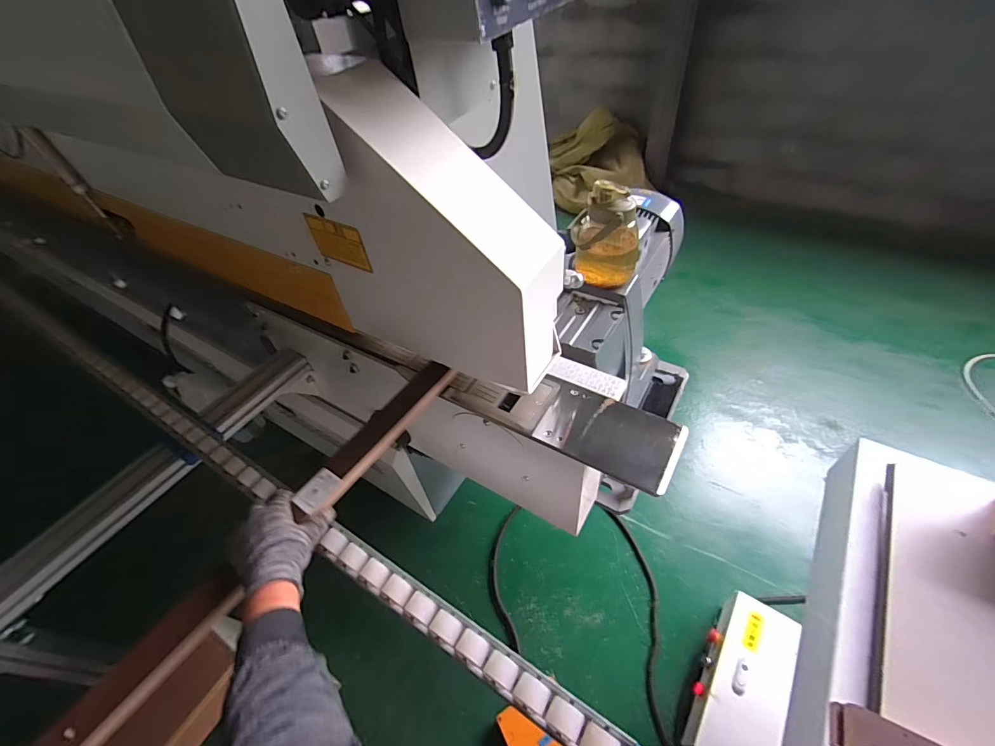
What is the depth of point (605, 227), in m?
0.770
